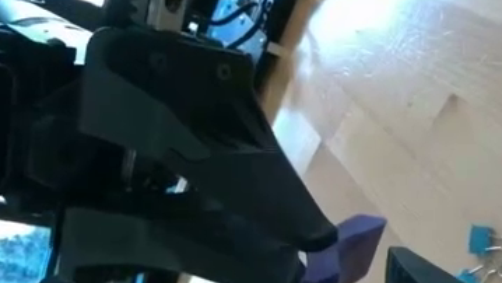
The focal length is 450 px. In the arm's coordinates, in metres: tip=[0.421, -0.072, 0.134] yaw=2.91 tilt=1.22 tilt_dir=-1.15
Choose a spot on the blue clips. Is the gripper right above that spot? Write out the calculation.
Blue clips: pixel (481, 238)
Spot straight below the gripper: (344, 267)
Error right in the image ≈ -0.058 m, after correcting for the viewing angle (in raw pixels, the point is right of the landing spot)
Error up in the image ≈ 0.055 m
Image right, in the arm's axes = (cos(yaw), sin(yaw)) = (cos(2.91), sin(2.91)) = (-0.973, 0.230)
Image up, in the arm's axes = (-sin(yaw), cos(yaw)) = (-0.230, -0.973)
Move = error right × image right + error up × image up = -0.058 × (-0.973, 0.230) + 0.055 × (-0.230, -0.973) = (0.044, -0.067) m
New position = tip + move = (0.421, -0.072) + (0.044, -0.067) = (0.465, -0.139) m
Distance to move = √(0.044² + (-0.067)²) = 0.080 m
Lined up (within 0.02 m)? 0.080 ≥ 0.02, so no
